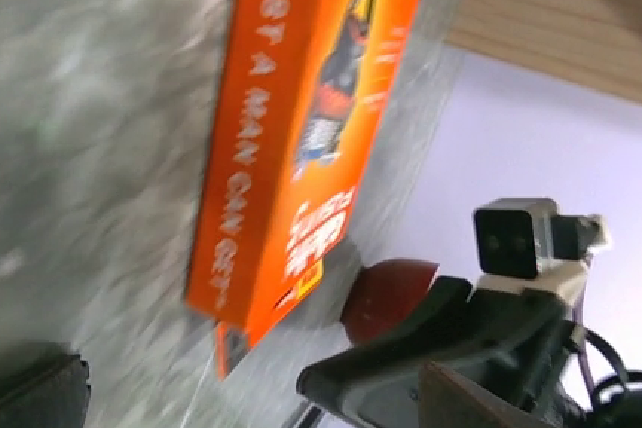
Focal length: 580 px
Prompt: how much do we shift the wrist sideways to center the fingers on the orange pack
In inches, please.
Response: right by 0.7

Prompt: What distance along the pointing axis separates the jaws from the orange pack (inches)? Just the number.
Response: 2.7

